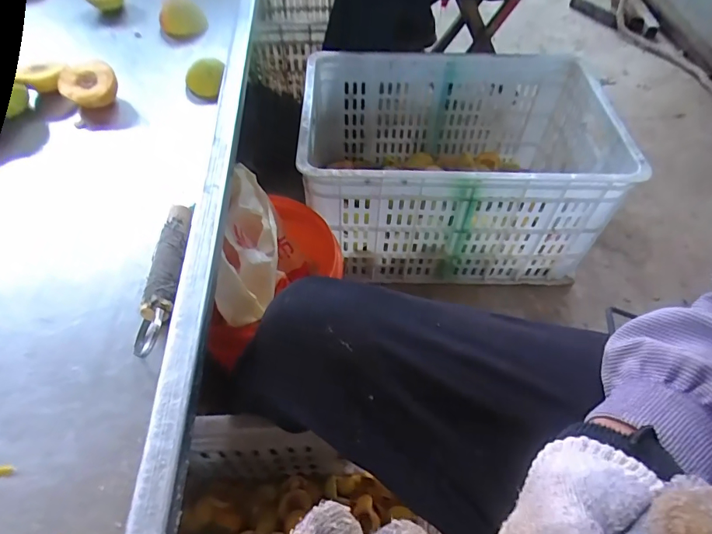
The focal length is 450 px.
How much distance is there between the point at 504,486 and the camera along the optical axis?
269mm

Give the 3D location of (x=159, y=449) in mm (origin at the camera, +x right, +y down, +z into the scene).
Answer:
(-110, 103, 254)

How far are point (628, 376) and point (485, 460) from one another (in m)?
0.099

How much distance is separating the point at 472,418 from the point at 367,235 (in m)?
0.506

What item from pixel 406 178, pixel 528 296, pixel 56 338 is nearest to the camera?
pixel 56 338

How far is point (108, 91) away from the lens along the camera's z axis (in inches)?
19.60

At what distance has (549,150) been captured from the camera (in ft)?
3.145

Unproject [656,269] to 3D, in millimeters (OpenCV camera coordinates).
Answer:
(596, 5, 894)

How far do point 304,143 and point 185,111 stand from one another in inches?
7.22

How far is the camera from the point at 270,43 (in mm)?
923

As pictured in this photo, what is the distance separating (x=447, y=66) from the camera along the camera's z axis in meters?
0.821

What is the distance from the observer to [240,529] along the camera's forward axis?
52.1cm

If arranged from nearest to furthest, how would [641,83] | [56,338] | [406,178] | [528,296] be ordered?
[56,338]
[406,178]
[528,296]
[641,83]

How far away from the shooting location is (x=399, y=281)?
2.821 ft

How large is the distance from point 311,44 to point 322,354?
81.8 centimetres

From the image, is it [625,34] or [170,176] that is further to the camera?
[625,34]

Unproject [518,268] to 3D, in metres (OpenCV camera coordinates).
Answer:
(0.304, 0.002, 0.846)

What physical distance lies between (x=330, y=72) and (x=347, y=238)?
0.314m

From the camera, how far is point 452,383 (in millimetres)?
280

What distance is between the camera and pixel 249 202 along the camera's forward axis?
592 mm

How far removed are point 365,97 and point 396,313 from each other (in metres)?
0.696

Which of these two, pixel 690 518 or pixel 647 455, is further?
pixel 647 455

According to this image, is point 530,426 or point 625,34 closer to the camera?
point 530,426
